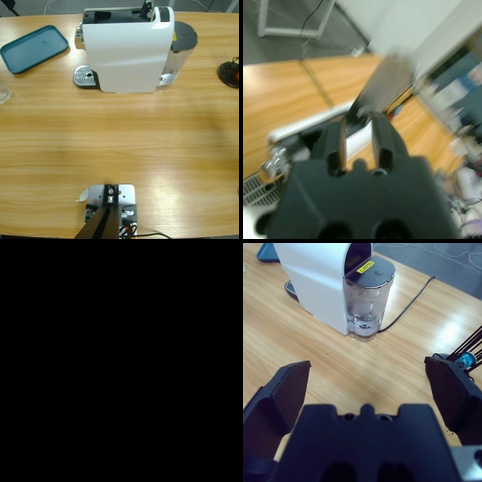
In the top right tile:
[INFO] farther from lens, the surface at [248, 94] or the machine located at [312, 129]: the surface at [248, 94]
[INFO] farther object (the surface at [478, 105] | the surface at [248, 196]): the surface at [478, 105]
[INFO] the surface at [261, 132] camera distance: 0.376 metres
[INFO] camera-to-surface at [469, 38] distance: 1.957 metres
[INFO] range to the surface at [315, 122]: 0.232 metres
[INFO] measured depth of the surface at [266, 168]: 0.195 metres
